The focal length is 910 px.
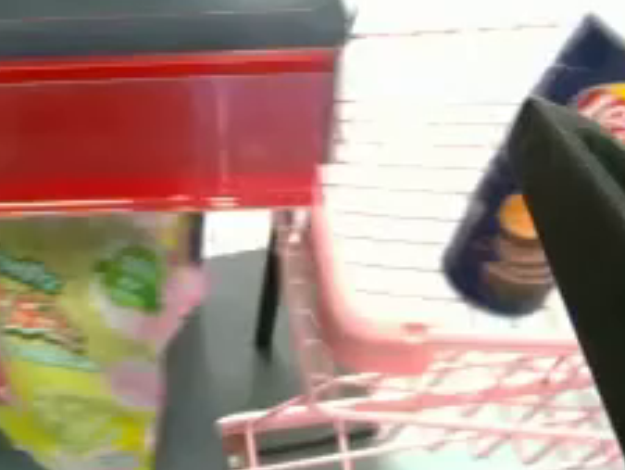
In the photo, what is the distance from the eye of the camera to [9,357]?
0.473 m

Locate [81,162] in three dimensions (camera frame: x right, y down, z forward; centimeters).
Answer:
(-5.2, -1.6, 20.5)

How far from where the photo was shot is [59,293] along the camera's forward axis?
43.7cm

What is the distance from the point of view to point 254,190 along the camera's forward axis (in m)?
0.219

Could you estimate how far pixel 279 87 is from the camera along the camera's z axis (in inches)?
8.18

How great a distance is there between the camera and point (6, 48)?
0.628ft

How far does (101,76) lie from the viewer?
19.6cm

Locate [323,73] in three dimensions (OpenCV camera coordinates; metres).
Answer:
(0.002, -0.036, 0.209)

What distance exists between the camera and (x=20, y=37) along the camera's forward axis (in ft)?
0.626

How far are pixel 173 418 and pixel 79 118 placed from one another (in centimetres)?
38.9

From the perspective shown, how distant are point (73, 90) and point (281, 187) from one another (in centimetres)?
5.5

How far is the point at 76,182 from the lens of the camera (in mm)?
207

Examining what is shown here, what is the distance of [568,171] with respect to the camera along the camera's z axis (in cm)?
11.8

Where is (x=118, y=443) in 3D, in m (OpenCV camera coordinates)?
(-0.108, 0.117, 0.508)
